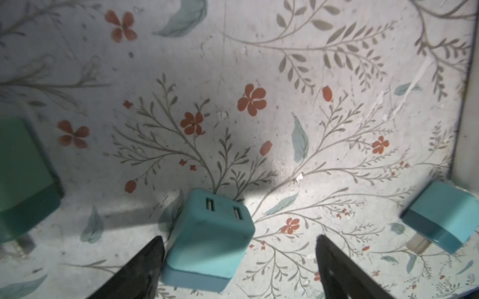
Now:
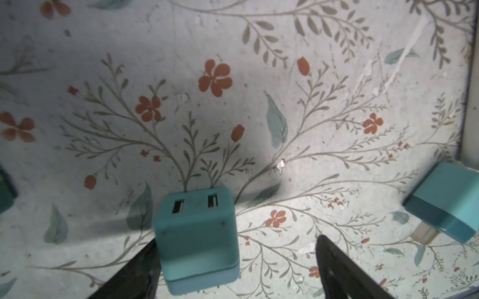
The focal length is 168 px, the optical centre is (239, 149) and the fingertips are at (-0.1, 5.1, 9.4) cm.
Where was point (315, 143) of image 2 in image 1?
[331, 160]
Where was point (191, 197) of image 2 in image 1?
[219, 200]
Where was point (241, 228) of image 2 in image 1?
[259, 233]
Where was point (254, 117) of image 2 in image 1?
[281, 135]
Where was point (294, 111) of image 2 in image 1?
[315, 131]
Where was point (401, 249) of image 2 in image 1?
[395, 257]
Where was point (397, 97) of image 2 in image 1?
[402, 123]
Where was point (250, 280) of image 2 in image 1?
[261, 282]
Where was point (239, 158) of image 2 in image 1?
[264, 170]
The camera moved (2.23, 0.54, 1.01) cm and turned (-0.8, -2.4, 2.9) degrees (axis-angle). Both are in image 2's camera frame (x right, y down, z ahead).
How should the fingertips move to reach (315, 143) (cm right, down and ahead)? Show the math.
In image 1: (331, 160)
Lens distortion: small
Without the rotation = (331, 160) rotated by (0.8, 2.4, -2.9) degrees = (341, 153)
Shift in x = 341 - 315 = 26 px
Pixels from centre = 341 - 239 = 102 px
Depth = (focal length * move right - pixels from centre * move ahead) / shift = (168 * 2.23 - 102 * 1.01) / 26 = (374.64 - 103.02) / 26 = 271.62 / 26 = 10.4 cm
Right of the camera = (x - centre x) * depth / focal length = (315 - 239) * 10.4 / 168 = 4.7 cm
Down from the camera = (y - centre y) * depth / focal length = (143 - 149) * 10.4 / 168 = -0.4 cm
From the fingertips = (right, down, depth) - fingertips = (4.7, -0.4, 10.4) - (-0.1, 5.1, 9.4) = (4.8, -5.5, 1.0) cm
Between the fingers? no
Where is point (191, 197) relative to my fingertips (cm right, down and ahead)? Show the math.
In image 1: (219, 200)
Lens distortion: small
Without the rotation = (219, 200) rotated by (0.8, 2.4, -2.9) degrees = (229, 198)
Shift in x = 229 - 191 = 38 px
Pixels from centre = 229 - 239 = -10 px
Depth = (focal length * move right - pixels from centre * move ahead) / shift = (168 * 2.23 - (-10) * 1.01) / 38 = (374.64 - (-10.1)) / 38 = 384.74 / 38 = 10.1 cm
Right of the camera ≈ -2.9 cm
Down from the camera ≈ 2.7 cm
From the fingertips = (right, down, depth) - fingertips = (-2.9, 2.7, 10.1) - (-0.1, 5.1, 9.4) = (-2.8, -2.4, 0.7) cm
Between the fingers? no
